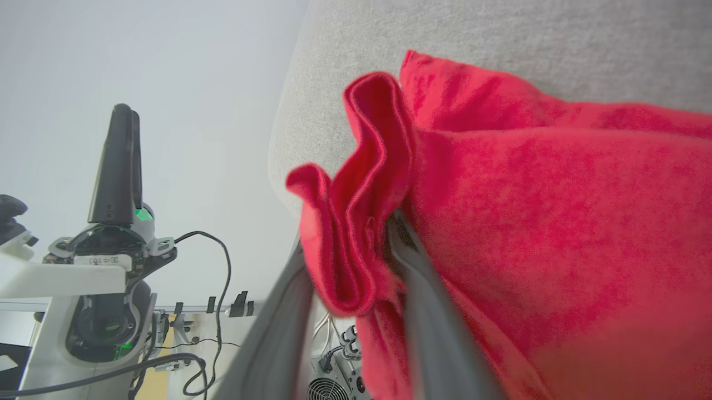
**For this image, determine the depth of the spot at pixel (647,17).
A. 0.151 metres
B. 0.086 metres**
B

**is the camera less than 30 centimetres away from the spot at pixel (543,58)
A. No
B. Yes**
B

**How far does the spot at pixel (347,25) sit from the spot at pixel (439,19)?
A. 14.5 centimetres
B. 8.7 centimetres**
A

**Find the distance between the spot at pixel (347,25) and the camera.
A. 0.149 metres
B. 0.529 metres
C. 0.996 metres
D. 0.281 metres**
D

